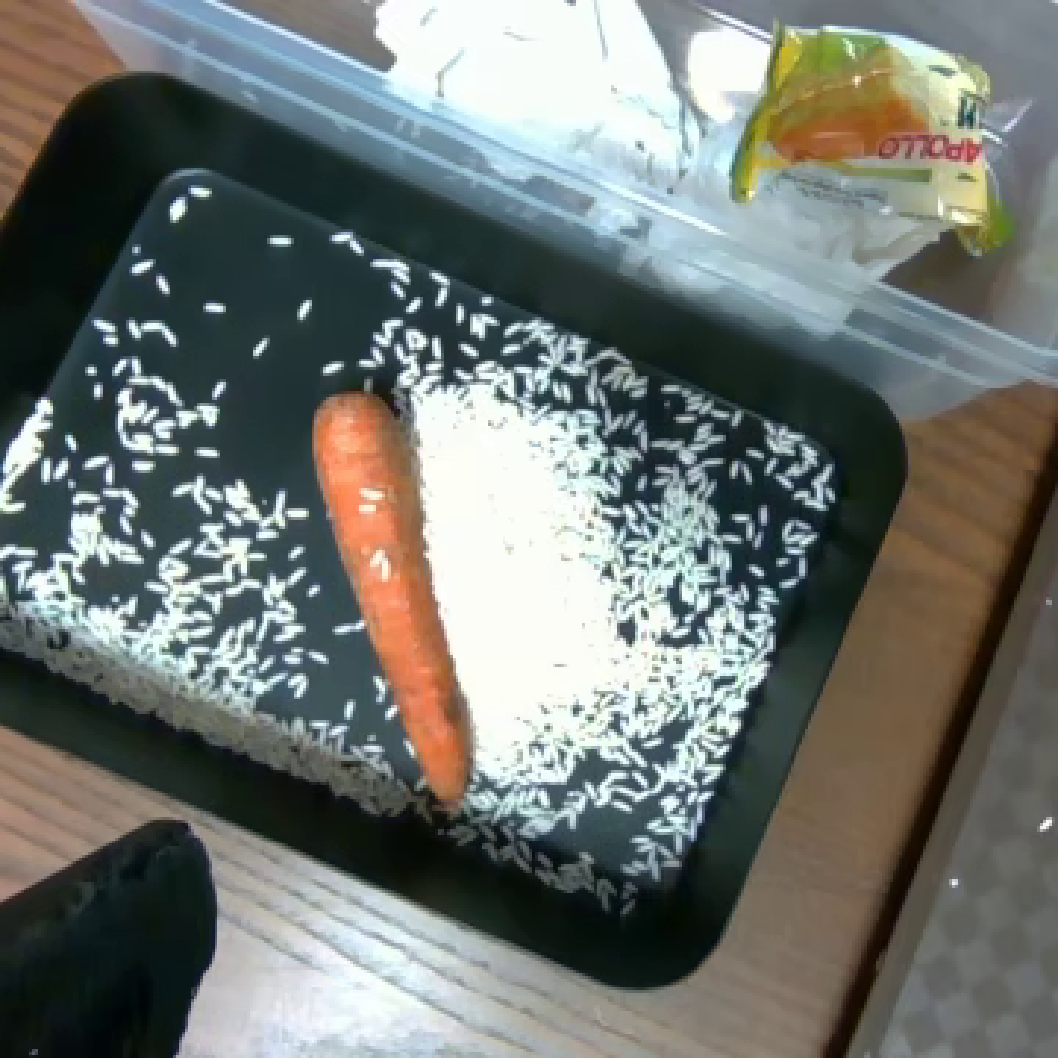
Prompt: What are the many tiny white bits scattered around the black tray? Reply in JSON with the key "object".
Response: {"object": "grains of rice"}

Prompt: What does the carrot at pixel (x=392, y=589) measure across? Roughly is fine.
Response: 1 inch

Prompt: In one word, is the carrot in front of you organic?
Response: Unknown

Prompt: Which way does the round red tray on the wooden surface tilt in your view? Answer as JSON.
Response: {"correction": "The tray is not round and red; it is black and rectangular with rounded corners."}

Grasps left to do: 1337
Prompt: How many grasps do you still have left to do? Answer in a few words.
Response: 1337 grasps left

